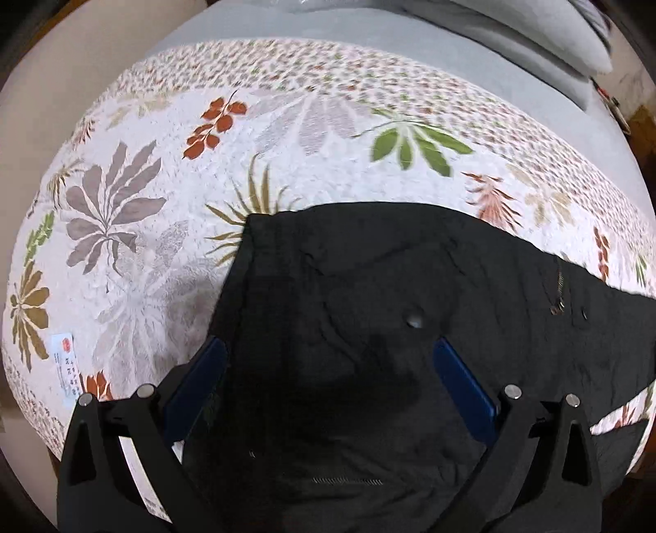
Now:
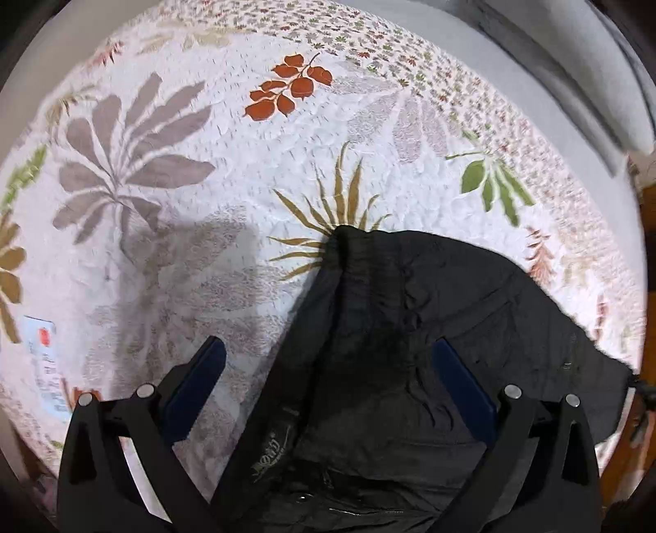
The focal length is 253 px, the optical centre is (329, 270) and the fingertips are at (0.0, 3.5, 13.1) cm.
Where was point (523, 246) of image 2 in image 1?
[463, 193]
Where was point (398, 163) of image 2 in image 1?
[303, 156]
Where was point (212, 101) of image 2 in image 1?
[161, 153]
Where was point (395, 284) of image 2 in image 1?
[297, 249]
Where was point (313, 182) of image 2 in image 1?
[232, 191]
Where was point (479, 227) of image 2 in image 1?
[397, 186]
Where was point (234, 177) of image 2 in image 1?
[179, 203]
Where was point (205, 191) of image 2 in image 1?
[161, 217]
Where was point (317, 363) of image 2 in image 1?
[241, 322]
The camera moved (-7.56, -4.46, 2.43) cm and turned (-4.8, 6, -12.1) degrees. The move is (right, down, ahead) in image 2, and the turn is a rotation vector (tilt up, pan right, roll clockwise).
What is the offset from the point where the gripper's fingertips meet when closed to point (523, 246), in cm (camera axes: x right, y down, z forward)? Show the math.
In image 1: (463, 193)
Lens distortion: too large to triangulate
Estimated depth ≈ 20.8 cm
Right of the camera ≈ 20.6 cm
Down from the camera ≈ -2.5 cm
From the fingertips = (right, down, depth) - fingertips = (20.6, -2.5, 20.8) - (0.0, 3.5, 13.1) = (20.6, -6.0, 7.7) cm
Would the fingertips close on that exact spot? no
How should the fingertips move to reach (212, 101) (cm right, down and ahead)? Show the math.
In image 1: (161, 153)
Lens distortion: too large to triangulate
Estimated depth ≈ 15.1 cm
Right of the camera ≈ -9.3 cm
Down from the camera ≈ -13.4 cm
From the fingertips = (right, down, depth) - fingertips = (-9.3, -13.4, 15.1) - (0.0, 3.5, 13.1) = (-9.3, -16.9, 2.0) cm
Would the fingertips close on that exact spot? no
